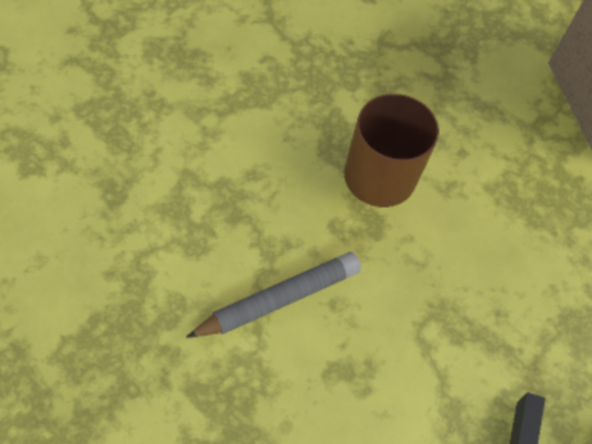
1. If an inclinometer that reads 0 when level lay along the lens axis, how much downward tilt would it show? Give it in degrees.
60 degrees.
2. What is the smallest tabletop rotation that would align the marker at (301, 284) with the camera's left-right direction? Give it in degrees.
29 degrees.
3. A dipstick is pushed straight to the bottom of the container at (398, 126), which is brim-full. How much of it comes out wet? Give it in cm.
5.3 cm.
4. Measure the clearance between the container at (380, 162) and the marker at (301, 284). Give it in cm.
4.4 cm.
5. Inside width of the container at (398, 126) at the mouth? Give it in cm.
4.9 cm.
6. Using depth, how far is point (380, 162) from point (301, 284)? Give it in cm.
9.0 cm.
